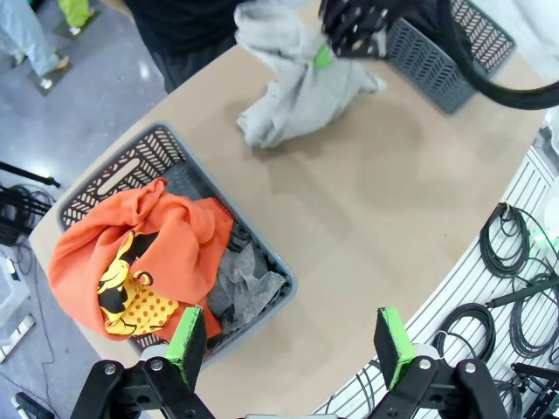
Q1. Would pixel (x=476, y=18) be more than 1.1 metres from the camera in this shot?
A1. nope

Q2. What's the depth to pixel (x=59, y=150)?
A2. Roughly 1.469 metres from the viewpoint.

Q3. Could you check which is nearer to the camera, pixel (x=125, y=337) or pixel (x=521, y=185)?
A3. Going with pixel (x=125, y=337).

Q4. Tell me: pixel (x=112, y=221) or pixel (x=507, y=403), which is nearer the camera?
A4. Pixel (x=112, y=221).

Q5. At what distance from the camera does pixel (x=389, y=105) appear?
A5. 0.556 metres.

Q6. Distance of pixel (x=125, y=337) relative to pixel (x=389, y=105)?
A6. I get 0.573 metres.

